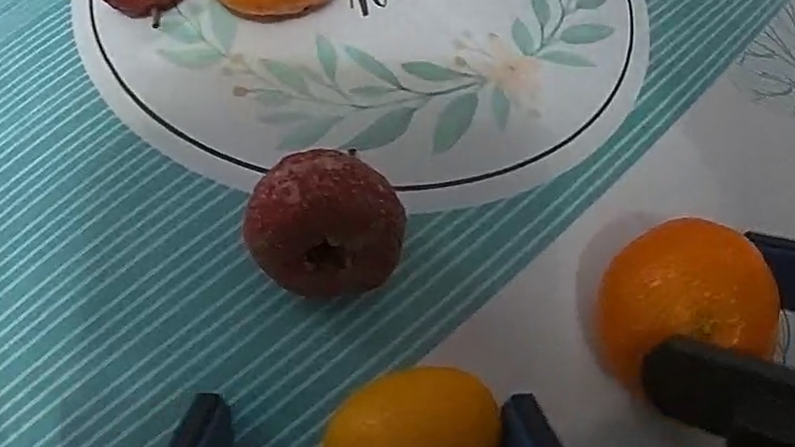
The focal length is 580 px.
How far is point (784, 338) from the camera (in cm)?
14.2
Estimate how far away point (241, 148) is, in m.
0.149
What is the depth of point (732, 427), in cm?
8.4
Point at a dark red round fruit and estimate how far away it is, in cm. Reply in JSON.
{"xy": [325, 224], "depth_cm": 11.3}
